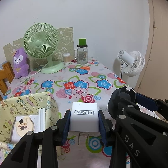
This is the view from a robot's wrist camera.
* **camera depth of the yellow box at (x=15, y=104):** 20 cm
* **depth to the white cube charger at (x=84, y=118):** 10 cm
* **distance the white cube charger at (x=84, y=118) to the yellow box at (x=15, y=104):** 25 cm
* **camera depth of the spot at pixel (x=119, y=64):** 91 cm
* **d(the spot at pixel (x=119, y=64), the spot at pixel (x=98, y=83)):** 66 cm
* **measured distance the spot at pixel (x=108, y=49) to the spot at pixel (x=61, y=66):** 51 cm
* **distant one of the spot at pixel (x=61, y=66), the spot at pixel (x=108, y=49):** the spot at pixel (x=108, y=49)
* **the spot at pixel (x=78, y=107) distance from lens:** 11 cm
